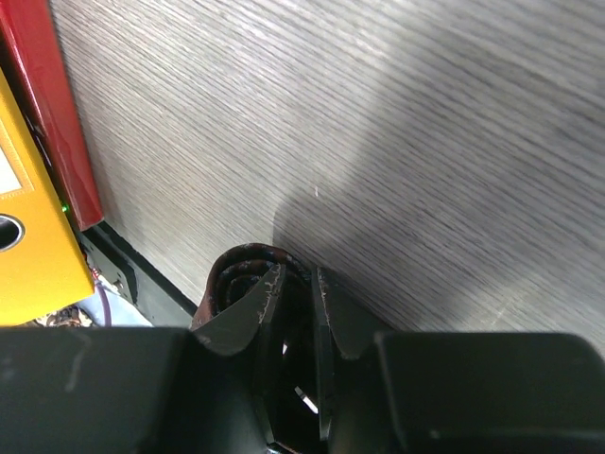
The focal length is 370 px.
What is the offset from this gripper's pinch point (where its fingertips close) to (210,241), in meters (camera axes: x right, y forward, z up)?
(-0.048, 0.050, 0.010)

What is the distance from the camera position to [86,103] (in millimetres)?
200

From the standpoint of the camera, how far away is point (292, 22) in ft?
0.313

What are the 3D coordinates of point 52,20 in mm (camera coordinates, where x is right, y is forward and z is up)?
(-117, 171, 96)

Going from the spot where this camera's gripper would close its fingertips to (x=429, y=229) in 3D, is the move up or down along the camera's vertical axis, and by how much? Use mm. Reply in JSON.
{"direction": "up", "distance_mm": 17}

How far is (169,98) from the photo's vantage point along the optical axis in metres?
0.149

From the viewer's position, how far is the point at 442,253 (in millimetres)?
106

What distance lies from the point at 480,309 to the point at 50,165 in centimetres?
24.3

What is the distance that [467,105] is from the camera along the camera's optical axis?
8.0 centimetres

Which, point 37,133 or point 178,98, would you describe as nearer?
point 178,98

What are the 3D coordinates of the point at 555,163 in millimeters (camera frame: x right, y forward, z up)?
(52, 76, 13)

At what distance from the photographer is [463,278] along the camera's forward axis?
107 millimetres

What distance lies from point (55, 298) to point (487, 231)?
290mm

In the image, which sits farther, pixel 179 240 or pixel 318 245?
pixel 179 240

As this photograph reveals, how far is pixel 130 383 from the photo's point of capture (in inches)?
1.24

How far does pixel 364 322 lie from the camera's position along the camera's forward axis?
0.085 meters

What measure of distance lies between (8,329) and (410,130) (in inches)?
3.38

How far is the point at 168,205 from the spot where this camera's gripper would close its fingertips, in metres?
0.097

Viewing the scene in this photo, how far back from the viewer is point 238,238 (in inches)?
7.01

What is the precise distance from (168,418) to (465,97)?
0.080 meters

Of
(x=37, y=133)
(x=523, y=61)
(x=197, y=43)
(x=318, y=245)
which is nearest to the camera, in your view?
(x=523, y=61)

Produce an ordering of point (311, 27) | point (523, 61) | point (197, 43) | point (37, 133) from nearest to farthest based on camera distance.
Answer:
point (523, 61) → point (311, 27) → point (197, 43) → point (37, 133)

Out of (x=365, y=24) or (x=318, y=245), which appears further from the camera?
(x=318, y=245)

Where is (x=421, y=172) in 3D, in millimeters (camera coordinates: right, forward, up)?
(31, 96, 14)

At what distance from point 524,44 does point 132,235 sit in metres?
0.272

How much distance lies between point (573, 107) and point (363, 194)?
0.185 ft

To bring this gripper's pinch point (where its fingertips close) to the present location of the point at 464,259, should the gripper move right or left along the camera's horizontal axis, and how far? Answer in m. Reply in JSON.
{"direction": "right", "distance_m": 0.048}
